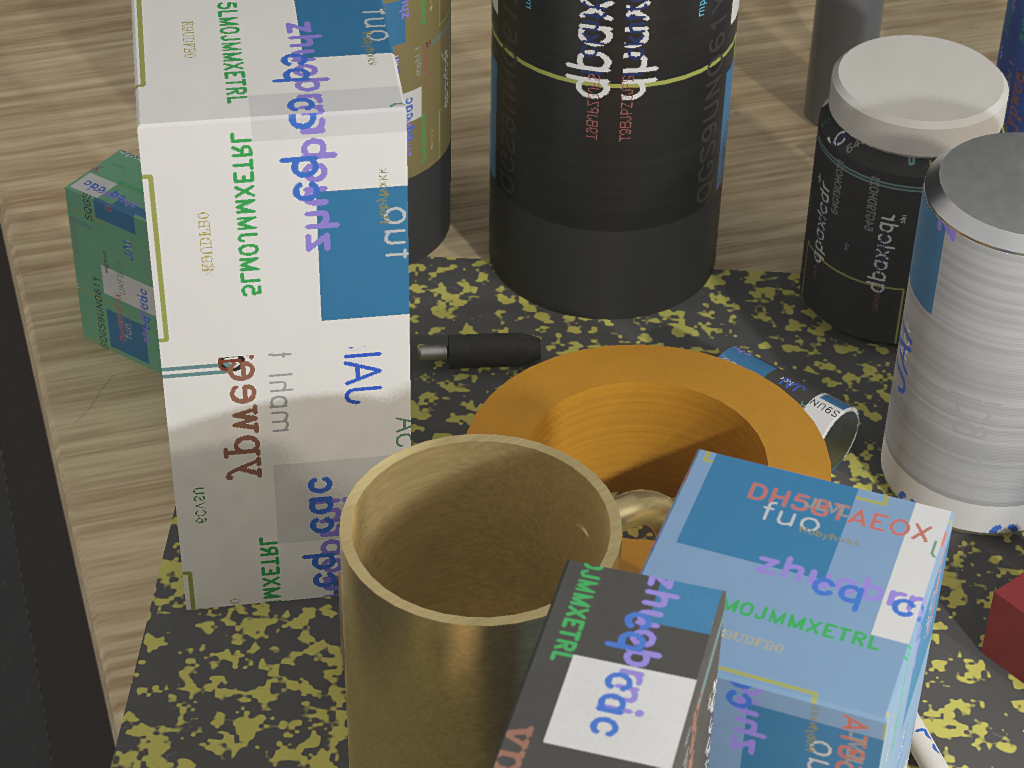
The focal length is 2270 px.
### Work out which of the spot at pixel x=762, y=377 and the mug at x=466, y=561 is closer to the camera.
The mug at x=466, y=561.

### How far is the box at x=274, y=277 located from the plug at x=485, y=350 in mm?
179 millimeters.

### What's the depth of the box at x=274, y=277 in this frame in mm?
648 millimeters.

### If I'm looking through this camera, how far away is the plug at x=485, y=350 in mm?
816 millimeters.

